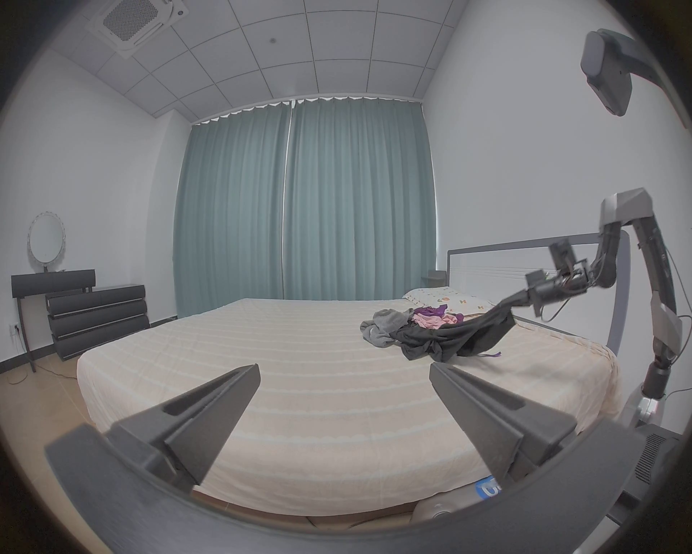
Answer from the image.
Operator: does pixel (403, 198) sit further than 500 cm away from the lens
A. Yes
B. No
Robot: B
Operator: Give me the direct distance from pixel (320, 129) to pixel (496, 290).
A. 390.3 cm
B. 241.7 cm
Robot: B
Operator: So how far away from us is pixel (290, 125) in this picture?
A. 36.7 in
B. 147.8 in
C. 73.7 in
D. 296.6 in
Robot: C
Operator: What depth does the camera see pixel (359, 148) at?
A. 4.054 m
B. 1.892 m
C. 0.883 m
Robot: B
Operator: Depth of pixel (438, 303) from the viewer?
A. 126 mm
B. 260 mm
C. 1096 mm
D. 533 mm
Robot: C
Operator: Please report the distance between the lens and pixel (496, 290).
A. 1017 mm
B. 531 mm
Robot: A
